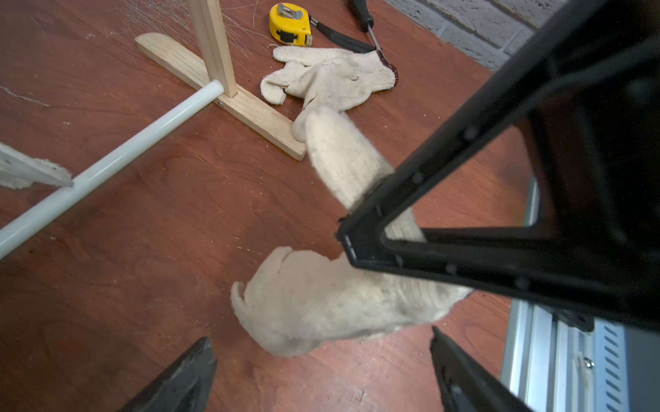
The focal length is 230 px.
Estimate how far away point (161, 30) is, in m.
0.284
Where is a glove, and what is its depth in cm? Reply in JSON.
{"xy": [333, 78], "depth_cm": 29.3}
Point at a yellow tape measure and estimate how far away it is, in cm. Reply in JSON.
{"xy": [289, 18], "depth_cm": 31.3}
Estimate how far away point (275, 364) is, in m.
0.187
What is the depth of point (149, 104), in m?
0.245
